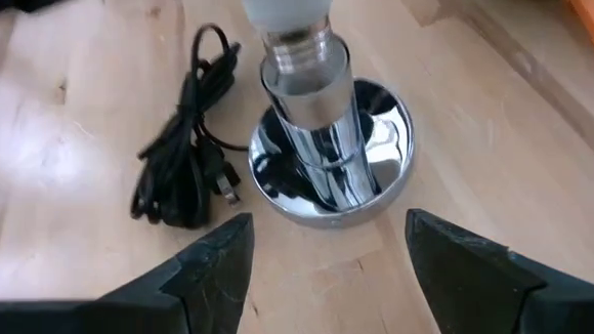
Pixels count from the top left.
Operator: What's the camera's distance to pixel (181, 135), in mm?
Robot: It's roughly 214mm from the lens.
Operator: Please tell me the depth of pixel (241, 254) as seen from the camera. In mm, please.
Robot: 91mm or so.
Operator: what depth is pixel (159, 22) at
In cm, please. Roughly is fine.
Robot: Roughly 34cm.
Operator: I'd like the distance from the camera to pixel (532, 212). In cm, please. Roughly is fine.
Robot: The depth is 16cm.
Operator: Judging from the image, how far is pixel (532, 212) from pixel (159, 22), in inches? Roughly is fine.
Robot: Around 14in, point to point.
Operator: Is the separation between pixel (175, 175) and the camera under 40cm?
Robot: Yes.
